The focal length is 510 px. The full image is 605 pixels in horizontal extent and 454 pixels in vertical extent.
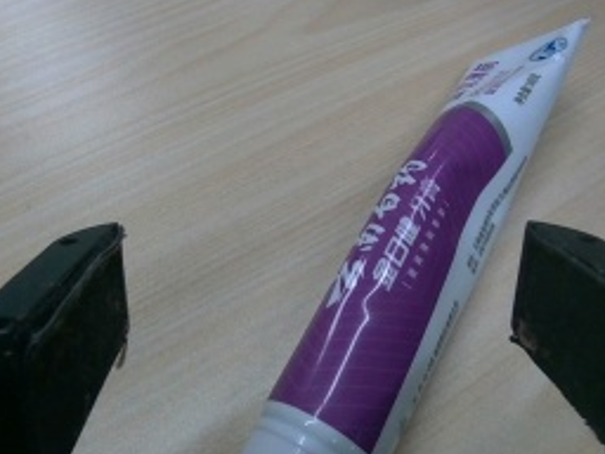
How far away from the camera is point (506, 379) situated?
0.453 ft

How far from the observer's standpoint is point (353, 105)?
0.665 ft

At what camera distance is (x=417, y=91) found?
8.18 inches

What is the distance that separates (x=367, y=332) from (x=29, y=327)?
73 mm

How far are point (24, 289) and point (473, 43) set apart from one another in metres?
0.215

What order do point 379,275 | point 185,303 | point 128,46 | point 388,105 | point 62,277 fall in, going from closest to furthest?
point 62,277, point 379,275, point 185,303, point 388,105, point 128,46

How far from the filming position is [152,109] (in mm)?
202

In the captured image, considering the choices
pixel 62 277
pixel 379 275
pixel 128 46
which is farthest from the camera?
pixel 128 46

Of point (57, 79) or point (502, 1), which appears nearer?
point (57, 79)

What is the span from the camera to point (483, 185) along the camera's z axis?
0.147 meters

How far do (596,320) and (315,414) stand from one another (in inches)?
2.21

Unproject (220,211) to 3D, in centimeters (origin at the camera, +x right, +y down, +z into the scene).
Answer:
(-2.7, -0.5, 17.1)

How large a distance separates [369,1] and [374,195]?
0.125m

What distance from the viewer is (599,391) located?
77 millimetres

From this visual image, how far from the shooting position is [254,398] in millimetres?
135

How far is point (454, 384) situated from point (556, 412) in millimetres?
25

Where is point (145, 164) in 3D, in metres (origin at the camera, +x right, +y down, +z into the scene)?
(-0.057, -0.023, 0.184)

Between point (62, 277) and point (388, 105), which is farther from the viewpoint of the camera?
point (388, 105)

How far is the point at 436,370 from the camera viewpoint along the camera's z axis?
0.457ft

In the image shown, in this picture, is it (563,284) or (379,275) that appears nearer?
(563,284)

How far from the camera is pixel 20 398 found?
6.2 cm

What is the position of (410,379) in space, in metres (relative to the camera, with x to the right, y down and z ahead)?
(0.024, 0.034, 0.118)

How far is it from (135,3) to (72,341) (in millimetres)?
227
